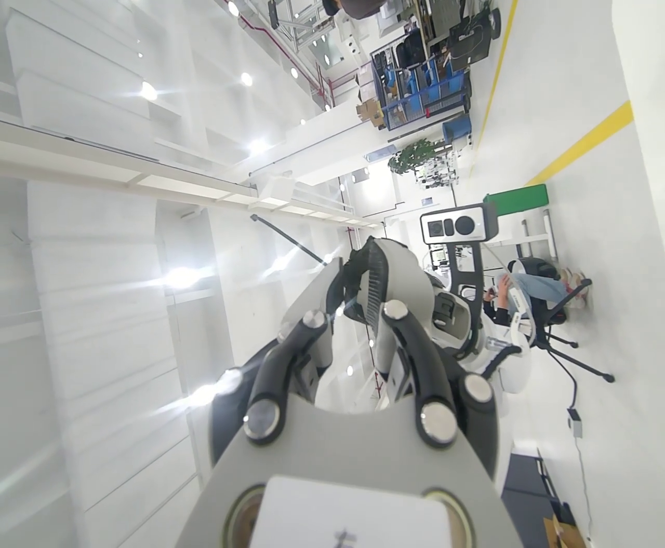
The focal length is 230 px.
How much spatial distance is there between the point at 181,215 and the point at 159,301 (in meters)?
1.488

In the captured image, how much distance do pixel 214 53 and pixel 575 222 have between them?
240.20 inches

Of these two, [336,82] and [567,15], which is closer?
[567,15]

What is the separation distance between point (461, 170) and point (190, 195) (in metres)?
5.814

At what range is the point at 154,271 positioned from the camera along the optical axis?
3665 mm

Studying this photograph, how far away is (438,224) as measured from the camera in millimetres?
261

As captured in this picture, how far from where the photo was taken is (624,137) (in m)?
1.180

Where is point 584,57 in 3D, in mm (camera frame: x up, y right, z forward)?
(1168, 1361, 1352)

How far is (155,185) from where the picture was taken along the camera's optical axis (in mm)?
3715

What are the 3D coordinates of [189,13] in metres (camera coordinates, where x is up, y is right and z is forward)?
(4.238, -2.831, 4.017)

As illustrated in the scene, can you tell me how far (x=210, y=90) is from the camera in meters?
4.328

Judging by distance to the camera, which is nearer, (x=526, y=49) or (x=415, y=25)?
(x=526, y=49)

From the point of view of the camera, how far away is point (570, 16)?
1390 millimetres

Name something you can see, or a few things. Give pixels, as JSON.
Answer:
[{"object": "zip tie", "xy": [290, 240]}]

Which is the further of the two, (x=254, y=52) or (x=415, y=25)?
(x=254, y=52)

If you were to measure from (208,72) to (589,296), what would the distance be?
20.890 ft

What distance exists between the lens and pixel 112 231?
10.971 ft

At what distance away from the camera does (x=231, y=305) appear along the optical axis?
169.06 inches
